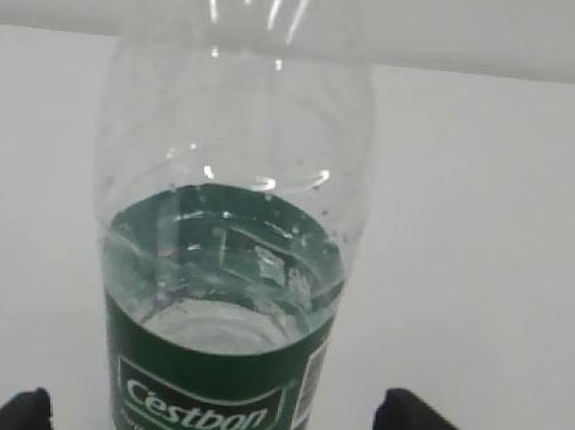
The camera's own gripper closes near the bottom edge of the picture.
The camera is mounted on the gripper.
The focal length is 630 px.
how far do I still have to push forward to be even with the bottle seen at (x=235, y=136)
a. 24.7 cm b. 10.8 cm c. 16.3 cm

a

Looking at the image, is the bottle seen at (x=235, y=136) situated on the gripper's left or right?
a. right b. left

a

